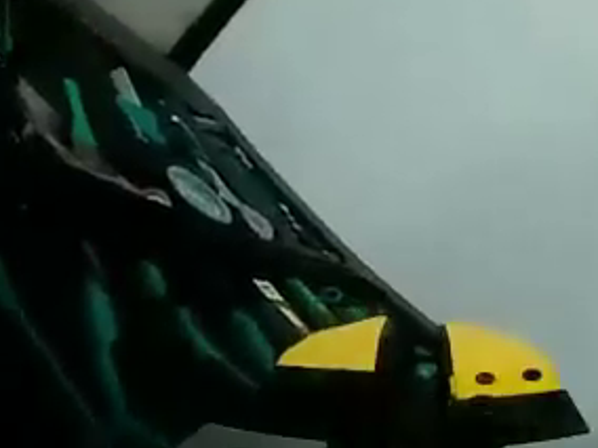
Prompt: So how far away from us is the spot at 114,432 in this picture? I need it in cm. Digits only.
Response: 10.1

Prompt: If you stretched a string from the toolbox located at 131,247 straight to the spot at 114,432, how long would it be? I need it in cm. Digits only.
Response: 9.8

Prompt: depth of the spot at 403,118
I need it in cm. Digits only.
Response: 70.2

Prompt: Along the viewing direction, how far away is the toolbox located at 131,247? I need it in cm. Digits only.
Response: 18.6

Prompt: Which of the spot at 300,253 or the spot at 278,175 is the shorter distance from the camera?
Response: spot at 300,253

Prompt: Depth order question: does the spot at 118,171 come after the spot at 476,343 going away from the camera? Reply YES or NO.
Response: YES

